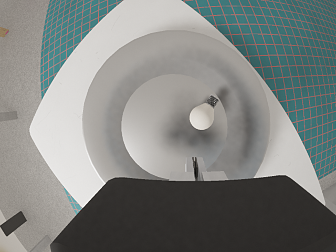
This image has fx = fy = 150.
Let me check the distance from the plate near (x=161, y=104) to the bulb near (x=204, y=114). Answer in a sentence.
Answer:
The distance separating the plate near (x=161, y=104) and the bulb near (x=204, y=114) is roughly 6 cm.
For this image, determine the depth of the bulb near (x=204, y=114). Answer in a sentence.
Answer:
The bulb near (x=204, y=114) lies at roughly 15 cm from the camera.
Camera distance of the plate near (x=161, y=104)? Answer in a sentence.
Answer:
The plate near (x=161, y=104) is at a depth of 18 cm.
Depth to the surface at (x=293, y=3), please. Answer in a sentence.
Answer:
Seen from the camera, the surface at (x=293, y=3) lies at a depth of 14 cm.
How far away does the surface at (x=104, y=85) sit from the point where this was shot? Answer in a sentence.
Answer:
From where the picture was taken, the surface at (x=104, y=85) is about 17 cm away.
